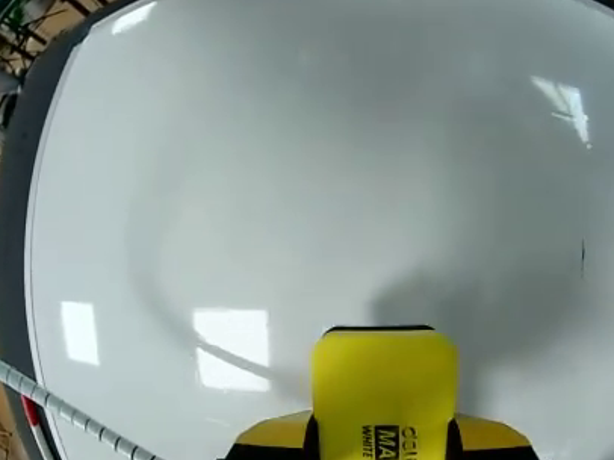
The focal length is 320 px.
Camera-to-yellow eraser at (380, 439) range? -> 3.2 inches
What's the as-the-crow-flies distance from the yellow eraser at (380, 439) to pixel (285, 327)? -> 3.5 inches
Okay, pixel (316, 447) versus pixel (396, 167): which one's closer to the camera? -> Pixel (316, 447)
Can you tell how far pixel (285, 327) is from the camera? -> 6.4 inches
Is pixel (292, 323) less than 5 inches away from where the picture was taken? -> No
What's the spatial distance between pixel (316, 447) and pixel (292, 323)? -> 3.2 inches
which is deeper pixel (345, 424) or pixel (233, 77) -> Pixel (233, 77)
